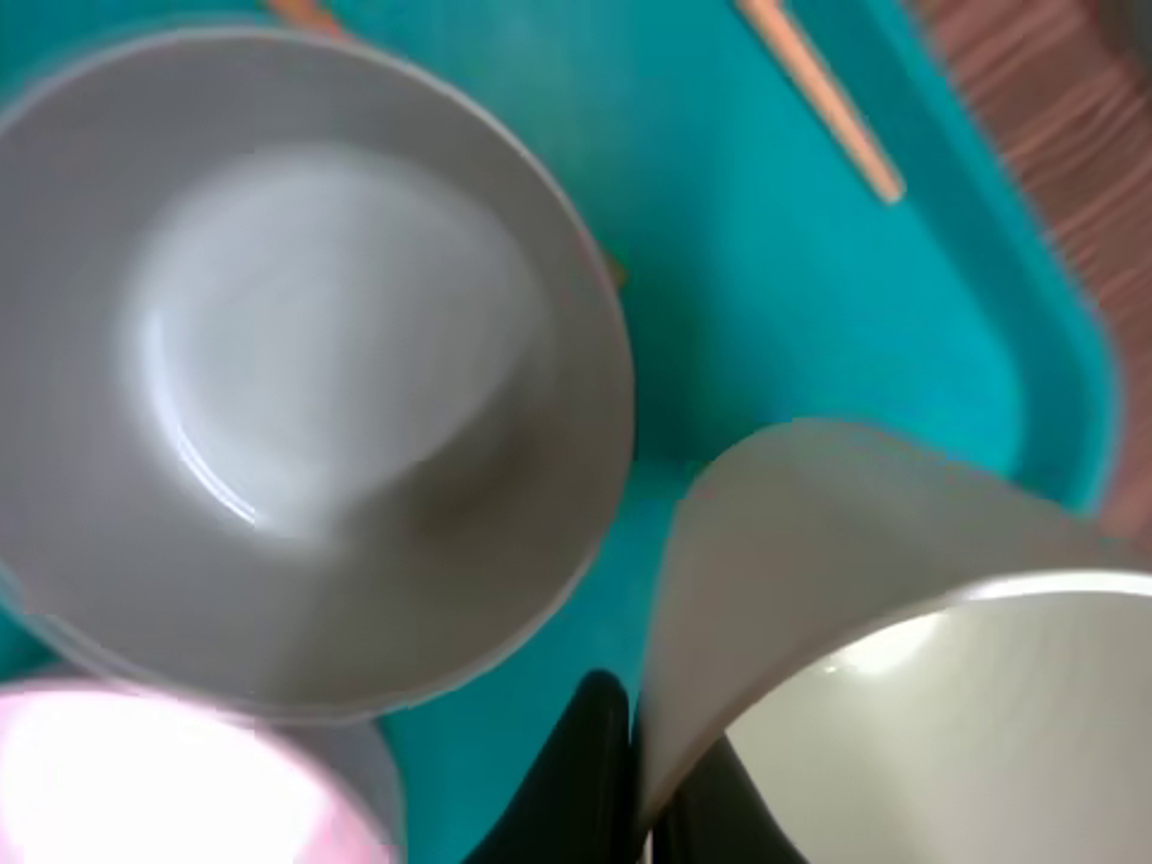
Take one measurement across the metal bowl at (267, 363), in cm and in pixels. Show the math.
Real span ~ 12.2 cm
Edges: (180, 688), (354, 46)
Span in the image = sqrt((354 - 180)**2 + (688 - 46)**2) = 665 px
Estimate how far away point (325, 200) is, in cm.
16.3
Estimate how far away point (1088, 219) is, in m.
0.189
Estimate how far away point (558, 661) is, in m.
0.205
